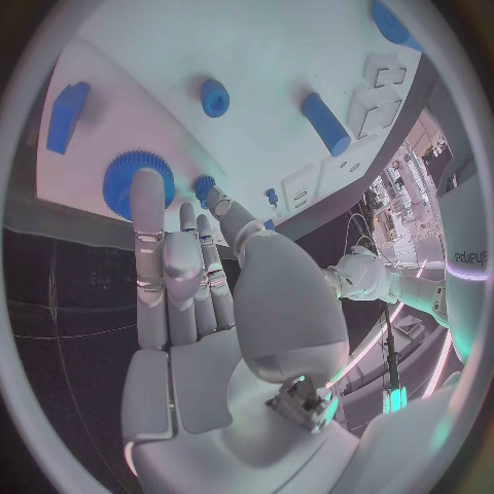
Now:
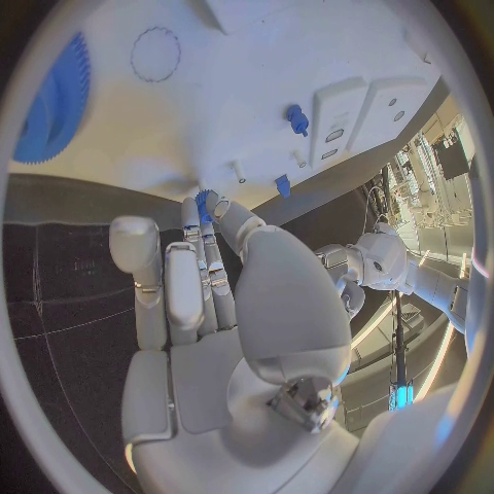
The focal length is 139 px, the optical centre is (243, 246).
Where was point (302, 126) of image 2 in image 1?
[274, 201]
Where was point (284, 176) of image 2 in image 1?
[270, 220]
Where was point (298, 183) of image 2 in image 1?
[281, 223]
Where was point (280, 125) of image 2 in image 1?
[263, 198]
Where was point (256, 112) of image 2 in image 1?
[248, 196]
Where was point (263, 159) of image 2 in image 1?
[254, 214]
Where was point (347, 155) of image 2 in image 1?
[317, 200]
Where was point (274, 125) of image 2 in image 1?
[259, 199]
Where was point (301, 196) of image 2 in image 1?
[287, 229]
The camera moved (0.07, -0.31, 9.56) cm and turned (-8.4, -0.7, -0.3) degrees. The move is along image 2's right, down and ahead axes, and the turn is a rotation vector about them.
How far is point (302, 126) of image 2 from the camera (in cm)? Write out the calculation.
Match in image 1: (274, 201)
Lens distortion: too large to triangulate
Depth: about 8.9 cm
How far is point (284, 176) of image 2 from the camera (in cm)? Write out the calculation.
Match in image 1: (270, 220)
Lens distortion: too large to triangulate
Depth: about 19.6 cm
